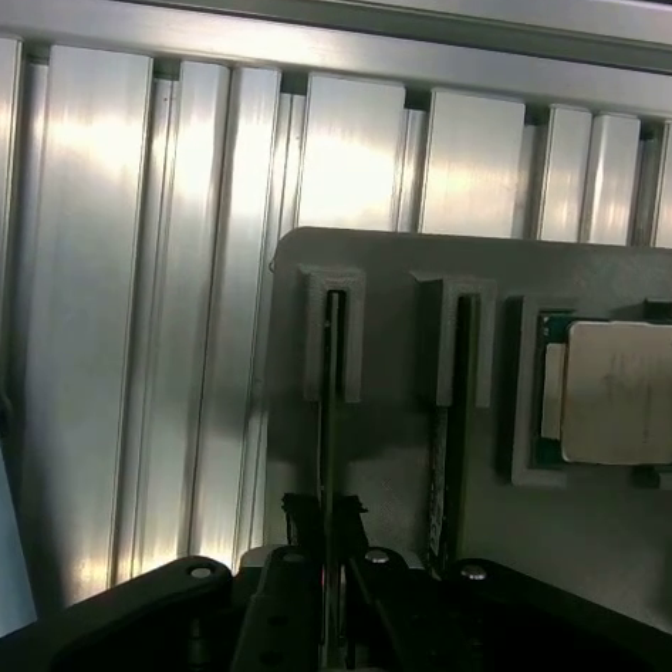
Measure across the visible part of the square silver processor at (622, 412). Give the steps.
Physical size ~ 4.2 cm
Opposite edges: (620, 463), (628, 323)
Size in pixels = sqrt((628 - 620)**2 + (463 - 323)**2) = 140 px
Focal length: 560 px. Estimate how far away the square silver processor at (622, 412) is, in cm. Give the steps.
Depth = focal length * physical size / size in pixels = 560 * 4.2 / 140 = 16.8 cm
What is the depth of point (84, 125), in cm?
17.3
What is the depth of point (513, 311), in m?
0.172
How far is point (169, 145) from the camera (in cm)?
17.7
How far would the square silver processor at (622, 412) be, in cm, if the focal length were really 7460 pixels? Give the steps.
Depth = focal length * physical size / size in pixels = 7460 * 4.2 / 140 = 223.8 cm
